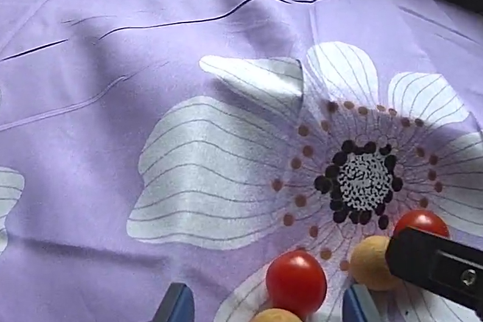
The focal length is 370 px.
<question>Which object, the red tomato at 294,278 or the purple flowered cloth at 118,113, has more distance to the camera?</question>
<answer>It's the purple flowered cloth.</answer>
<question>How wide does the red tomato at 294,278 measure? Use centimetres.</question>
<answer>roughly 2.4 centimetres</answer>
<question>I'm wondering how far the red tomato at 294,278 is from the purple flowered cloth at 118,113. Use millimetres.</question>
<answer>It comes to 127 millimetres.</answer>
